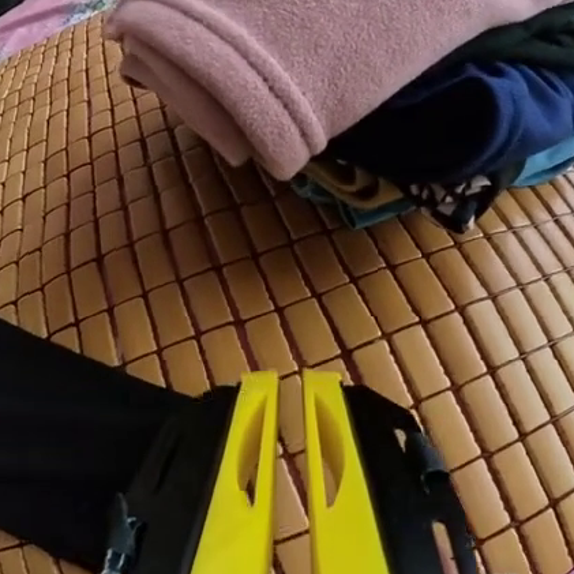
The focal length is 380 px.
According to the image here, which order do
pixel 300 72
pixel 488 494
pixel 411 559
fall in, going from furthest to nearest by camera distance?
pixel 488 494, pixel 300 72, pixel 411 559

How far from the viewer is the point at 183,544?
0.058 metres

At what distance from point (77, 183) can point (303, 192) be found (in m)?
0.219

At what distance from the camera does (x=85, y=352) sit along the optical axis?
242 millimetres

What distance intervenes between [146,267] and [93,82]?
0.335m

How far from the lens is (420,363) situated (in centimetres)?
22.2

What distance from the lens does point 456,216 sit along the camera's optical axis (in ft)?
0.637

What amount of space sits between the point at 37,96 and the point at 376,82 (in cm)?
52.9

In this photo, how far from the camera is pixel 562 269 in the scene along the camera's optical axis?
0.254m

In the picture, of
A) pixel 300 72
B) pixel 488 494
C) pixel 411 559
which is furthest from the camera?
pixel 488 494

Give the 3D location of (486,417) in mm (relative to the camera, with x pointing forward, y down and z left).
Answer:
(202, 74, -122)

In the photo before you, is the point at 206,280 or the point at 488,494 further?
the point at 206,280

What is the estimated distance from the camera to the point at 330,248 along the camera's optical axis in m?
0.268

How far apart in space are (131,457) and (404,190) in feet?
0.721

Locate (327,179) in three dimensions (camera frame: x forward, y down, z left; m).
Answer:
(0.243, -0.069, -0.026)

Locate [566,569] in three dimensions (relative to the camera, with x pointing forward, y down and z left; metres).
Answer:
(0.149, 0.159, -0.174)

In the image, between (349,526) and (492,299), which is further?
(492,299)

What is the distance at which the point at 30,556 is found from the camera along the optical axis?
171 mm

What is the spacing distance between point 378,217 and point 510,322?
116 millimetres

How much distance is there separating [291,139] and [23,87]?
23.12 inches

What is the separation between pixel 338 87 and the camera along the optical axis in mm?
126

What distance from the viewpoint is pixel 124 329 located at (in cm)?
24.8

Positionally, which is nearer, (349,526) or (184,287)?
(349,526)
